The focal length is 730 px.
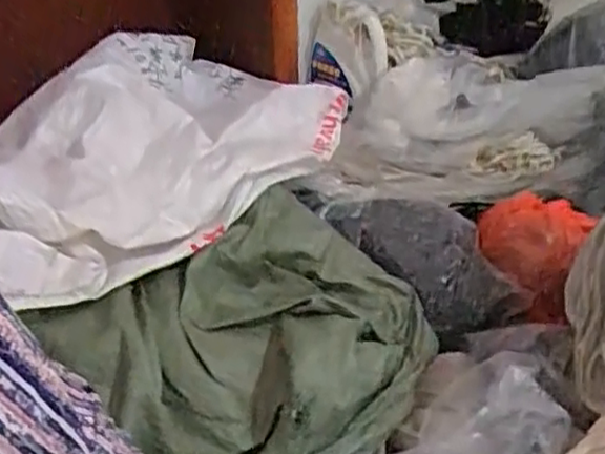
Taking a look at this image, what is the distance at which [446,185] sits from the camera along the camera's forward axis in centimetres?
142.7

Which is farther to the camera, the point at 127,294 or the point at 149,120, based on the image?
the point at 149,120

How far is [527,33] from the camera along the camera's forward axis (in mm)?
1859

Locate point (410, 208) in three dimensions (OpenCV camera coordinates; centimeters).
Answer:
(16.9, -2.9, 116.1)

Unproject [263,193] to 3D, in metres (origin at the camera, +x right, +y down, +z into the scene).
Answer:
(-0.057, -0.048, 1.063)

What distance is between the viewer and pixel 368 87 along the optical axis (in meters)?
1.447

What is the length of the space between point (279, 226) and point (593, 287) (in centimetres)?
41.9

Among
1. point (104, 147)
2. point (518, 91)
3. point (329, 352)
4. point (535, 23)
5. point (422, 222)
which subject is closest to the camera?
point (329, 352)

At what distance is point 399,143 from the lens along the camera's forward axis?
1.445 metres

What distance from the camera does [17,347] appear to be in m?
0.281

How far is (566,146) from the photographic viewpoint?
1.443 metres

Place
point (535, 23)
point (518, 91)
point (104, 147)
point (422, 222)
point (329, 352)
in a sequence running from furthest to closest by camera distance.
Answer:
point (535, 23), point (518, 91), point (422, 222), point (104, 147), point (329, 352)

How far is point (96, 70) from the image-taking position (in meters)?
1.012

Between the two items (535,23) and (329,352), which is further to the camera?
(535,23)

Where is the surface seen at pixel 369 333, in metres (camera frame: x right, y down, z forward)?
(0.083, 0.133, 0.925)

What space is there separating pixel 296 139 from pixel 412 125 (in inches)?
12.54

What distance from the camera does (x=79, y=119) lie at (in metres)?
1.001

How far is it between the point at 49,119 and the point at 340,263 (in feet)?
1.486

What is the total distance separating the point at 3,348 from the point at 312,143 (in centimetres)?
99.4

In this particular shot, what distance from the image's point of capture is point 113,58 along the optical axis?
104.7cm

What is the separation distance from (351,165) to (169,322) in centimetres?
66.7

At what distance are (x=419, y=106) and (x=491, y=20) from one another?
0.582 metres

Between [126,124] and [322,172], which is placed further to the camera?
[322,172]
